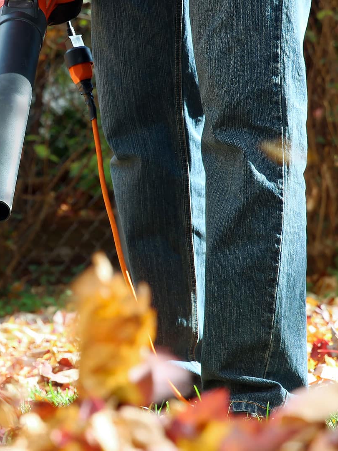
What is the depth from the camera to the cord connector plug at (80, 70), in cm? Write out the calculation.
Edge pixels: (68, 21), (92, 119)
True size parallel to the image plane: about 20.1 cm
Size in the image = sqrt((92 - 68)^2 + (119 - 21)^2) = 101 px
Focal length: about 1810 px
Distance from the camera = focal length * true size / size in the image = 1810 * 20.1 / 101 = 360.2 cm
